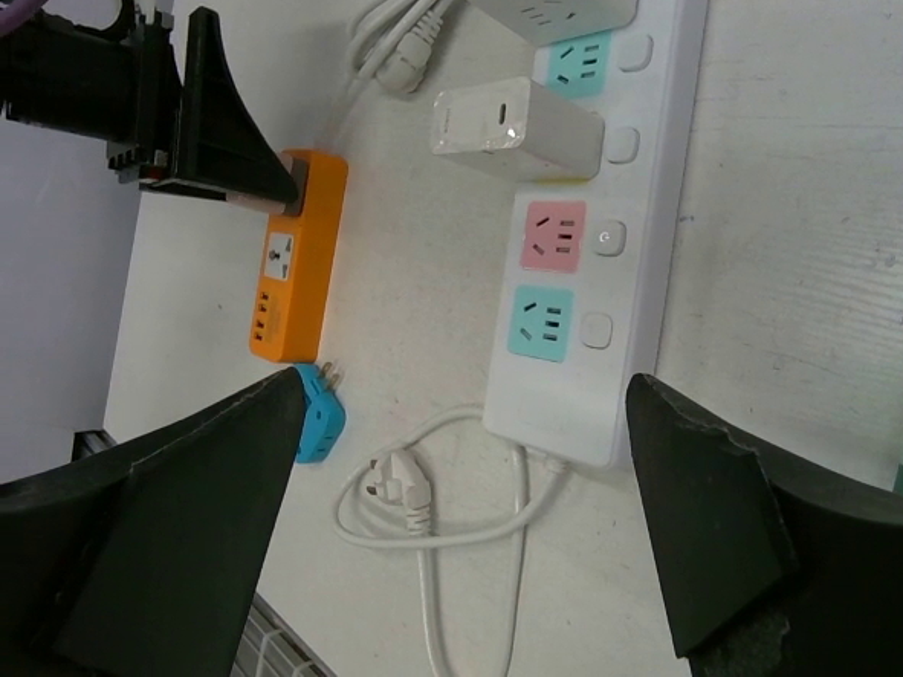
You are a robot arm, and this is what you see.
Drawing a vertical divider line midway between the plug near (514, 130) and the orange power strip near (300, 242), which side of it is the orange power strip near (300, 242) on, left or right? left
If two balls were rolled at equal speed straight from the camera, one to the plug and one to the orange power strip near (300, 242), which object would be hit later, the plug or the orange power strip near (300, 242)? the orange power strip
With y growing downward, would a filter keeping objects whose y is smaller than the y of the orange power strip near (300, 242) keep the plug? yes
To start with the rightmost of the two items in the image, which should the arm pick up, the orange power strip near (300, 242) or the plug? the plug
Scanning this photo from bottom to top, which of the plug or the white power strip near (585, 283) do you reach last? the plug
